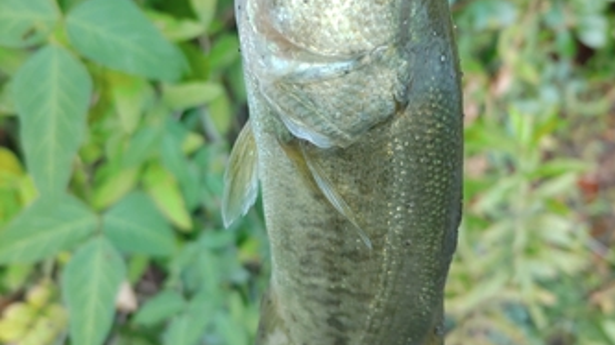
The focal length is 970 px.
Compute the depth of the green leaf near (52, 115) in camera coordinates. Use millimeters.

393

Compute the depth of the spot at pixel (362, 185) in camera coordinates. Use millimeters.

394

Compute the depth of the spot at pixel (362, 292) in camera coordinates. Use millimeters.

424

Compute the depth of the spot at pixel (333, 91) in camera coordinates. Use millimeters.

378

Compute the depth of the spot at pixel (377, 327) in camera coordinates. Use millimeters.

435

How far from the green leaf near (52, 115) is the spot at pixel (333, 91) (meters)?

0.115

